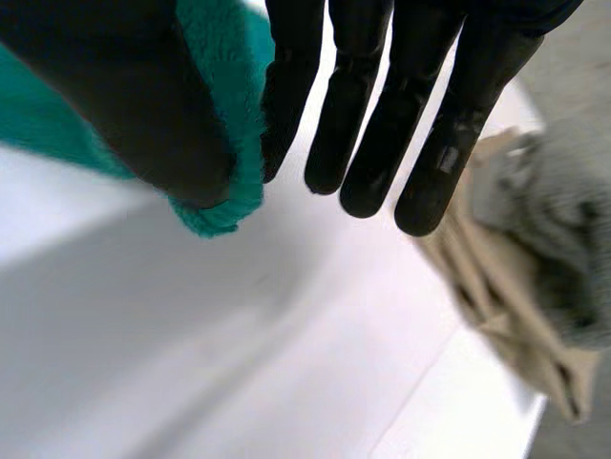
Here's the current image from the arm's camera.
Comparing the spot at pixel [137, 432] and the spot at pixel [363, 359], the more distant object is the spot at pixel [363, 359].
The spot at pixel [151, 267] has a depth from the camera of 8.3 inches.
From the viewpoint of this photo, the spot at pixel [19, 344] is 6.6 inches away.
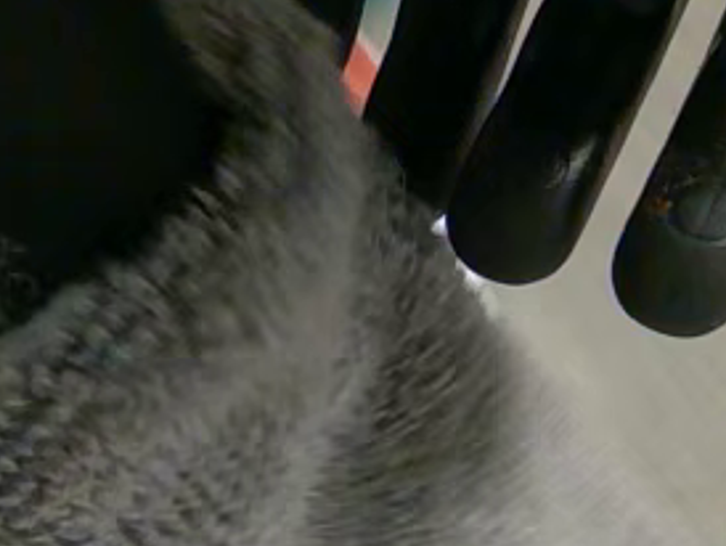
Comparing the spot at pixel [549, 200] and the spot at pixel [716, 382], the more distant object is the spot at pixel [716, 382].
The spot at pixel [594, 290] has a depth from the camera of 27.7 inches.
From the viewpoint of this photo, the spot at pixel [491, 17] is 5.3 inches away.
